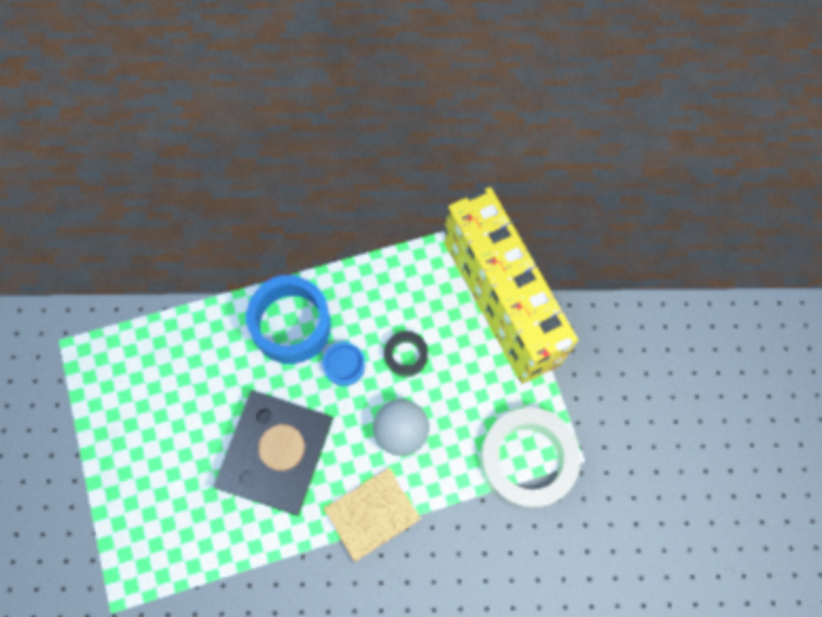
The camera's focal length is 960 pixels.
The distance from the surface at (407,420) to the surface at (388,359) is 9.8 centimeters.
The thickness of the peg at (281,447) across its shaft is 5.1 centimeters.
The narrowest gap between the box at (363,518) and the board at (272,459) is 2.4 centimeters.
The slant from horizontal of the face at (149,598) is 2°.
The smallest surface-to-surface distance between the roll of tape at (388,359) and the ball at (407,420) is 3.4 centimeters.
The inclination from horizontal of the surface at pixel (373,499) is 0°.
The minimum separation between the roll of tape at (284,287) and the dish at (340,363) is 0.9 centimeters.
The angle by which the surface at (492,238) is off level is 0°.
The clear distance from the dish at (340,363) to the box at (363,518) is 10.9 centimeters.
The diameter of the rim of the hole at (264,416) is 1.8 centimeters.
